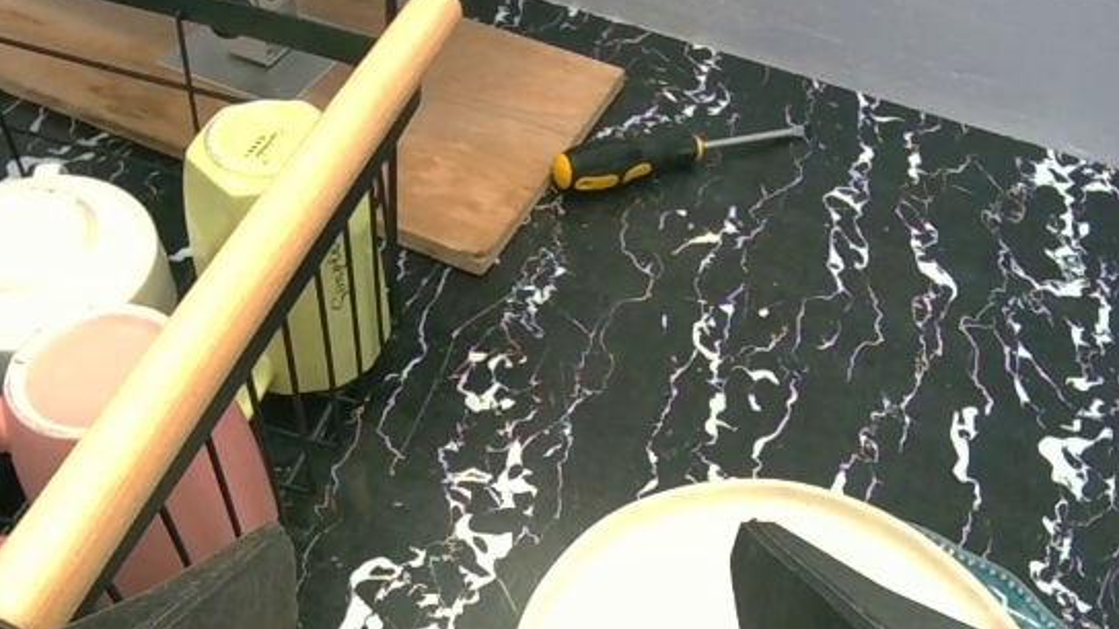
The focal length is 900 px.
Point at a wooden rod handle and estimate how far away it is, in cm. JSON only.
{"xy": [27, 593], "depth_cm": 16.5}
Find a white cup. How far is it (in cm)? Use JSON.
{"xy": [38, 251], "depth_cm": 38.2}
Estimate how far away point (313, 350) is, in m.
0.388
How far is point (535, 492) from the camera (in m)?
0.423
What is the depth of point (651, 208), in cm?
55.5
